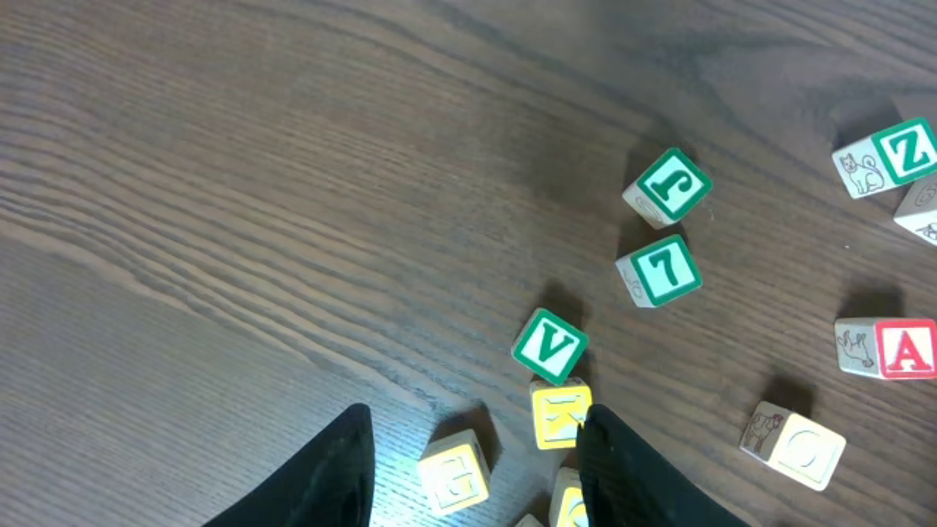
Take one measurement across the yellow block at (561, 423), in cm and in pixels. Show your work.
Real span ≈ 3.1 cm
Opposite edges: (561, 387), (561, 448)
Span in pixels = 448 - 387 = 61 px
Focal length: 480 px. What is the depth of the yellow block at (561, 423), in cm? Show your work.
Distance = focal length · real span / span in pixels = 480 · 3.1 / 61 = 24.4 cm
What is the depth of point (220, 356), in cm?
28.9
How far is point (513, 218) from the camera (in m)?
0.285
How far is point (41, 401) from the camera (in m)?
0.293
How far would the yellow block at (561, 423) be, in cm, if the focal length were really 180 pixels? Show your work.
Distance = focal length · real span / span in pixels = 180 · 3.1 / 61 = 9.1 cm
